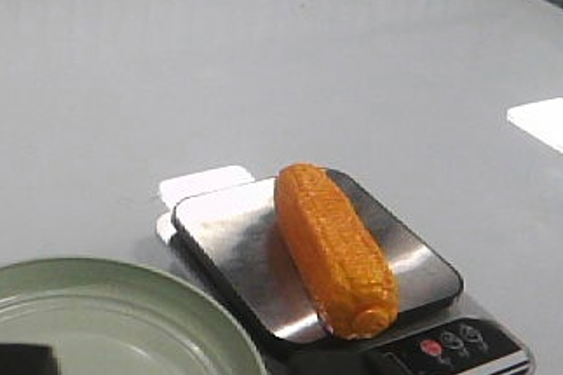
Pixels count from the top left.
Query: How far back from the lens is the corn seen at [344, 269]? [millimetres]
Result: 442 mm
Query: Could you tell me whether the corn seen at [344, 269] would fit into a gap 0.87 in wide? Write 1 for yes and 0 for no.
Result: 0
